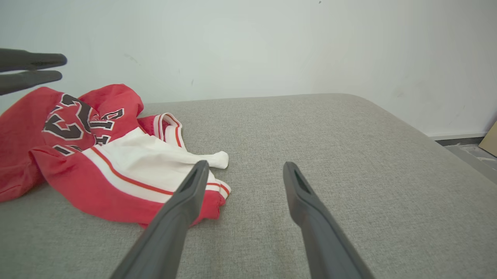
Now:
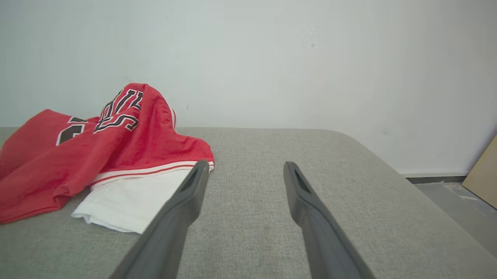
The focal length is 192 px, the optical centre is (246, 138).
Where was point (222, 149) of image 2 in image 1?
[233, 117]
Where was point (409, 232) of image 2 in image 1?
[435, 183]
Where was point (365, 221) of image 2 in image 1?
[387, 175]
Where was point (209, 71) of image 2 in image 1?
[210, 42]
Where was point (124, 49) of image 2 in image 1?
[121, 27]
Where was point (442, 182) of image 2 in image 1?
[458, 144]
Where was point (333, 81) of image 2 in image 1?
[343, 43]
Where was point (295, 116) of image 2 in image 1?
[304, 84]
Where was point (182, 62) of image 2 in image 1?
[182, 34]
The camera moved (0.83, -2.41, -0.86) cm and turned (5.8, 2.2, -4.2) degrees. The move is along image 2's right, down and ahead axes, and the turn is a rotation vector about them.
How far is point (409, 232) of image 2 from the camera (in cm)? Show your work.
Match in image 1: (435, 183)
Lens distortion: too large to triangulate
Depth by eye ≈ 22.2 cm
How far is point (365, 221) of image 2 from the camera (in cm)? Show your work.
Match in image 1: (387, 175)
Lens distortion: small
With the camera's turn undone = (387, 175) rotated by (-5.8, -2.2, 4.2) degrees = (376, 204)
Parallax in y = 204 - 221 = -17 px
Pixels from centre = 204 - 138 = 66 px
Depth = (focal length * move down - pixels from centre * move ahead) / parallax = (192 * (-2.41) - 66 * (-0.86)) / (-17) = (-462.72 - (-56.76)) / (-17) = -405.96 / (-17) = 23.9 cm
